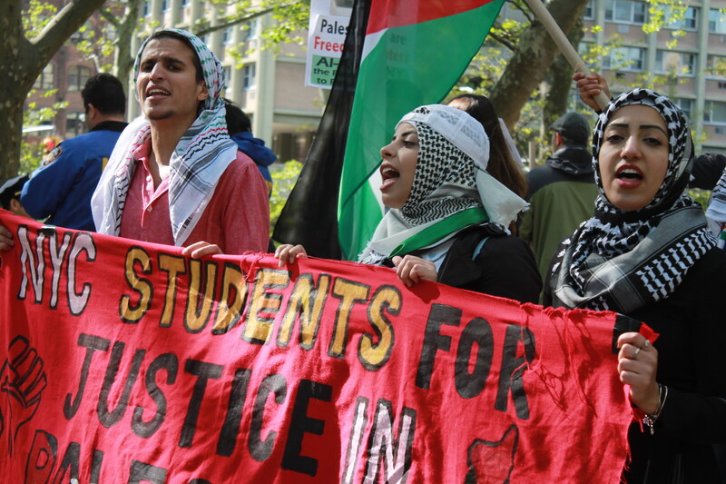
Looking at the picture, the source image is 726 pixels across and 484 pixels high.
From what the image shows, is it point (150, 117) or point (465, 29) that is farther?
point (465, 29)

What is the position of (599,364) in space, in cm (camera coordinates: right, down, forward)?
(61, 32, 249)

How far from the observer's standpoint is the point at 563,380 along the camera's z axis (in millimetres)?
2547

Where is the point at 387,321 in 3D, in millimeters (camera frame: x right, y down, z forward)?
(76, 244, 2945)

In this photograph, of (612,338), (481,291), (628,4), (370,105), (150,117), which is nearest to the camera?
(612,338)

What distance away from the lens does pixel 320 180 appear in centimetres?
413

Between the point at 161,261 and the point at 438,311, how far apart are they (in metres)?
1.16

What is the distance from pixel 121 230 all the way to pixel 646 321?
2.12m

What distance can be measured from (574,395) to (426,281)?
605mm

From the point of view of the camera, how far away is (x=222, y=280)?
11.0ft

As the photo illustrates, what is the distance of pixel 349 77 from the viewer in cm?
448

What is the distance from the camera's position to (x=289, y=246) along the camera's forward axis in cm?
327

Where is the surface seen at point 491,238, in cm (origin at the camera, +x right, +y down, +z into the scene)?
(42, -1, 312)

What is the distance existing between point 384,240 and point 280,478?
917 mm

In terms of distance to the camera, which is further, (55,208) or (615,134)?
(55,208)

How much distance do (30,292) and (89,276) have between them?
303 mm

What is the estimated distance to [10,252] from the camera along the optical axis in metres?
3.90

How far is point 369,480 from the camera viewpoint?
278 cm

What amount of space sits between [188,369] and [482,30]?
2246 mm

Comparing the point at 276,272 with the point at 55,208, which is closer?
the point at 276,272

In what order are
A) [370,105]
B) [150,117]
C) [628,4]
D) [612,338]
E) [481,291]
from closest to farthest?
[612,338] → [481,291] → [150,117] → [370,105] → [628,4]

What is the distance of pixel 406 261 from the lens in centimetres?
294

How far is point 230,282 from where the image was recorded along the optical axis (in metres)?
3.33
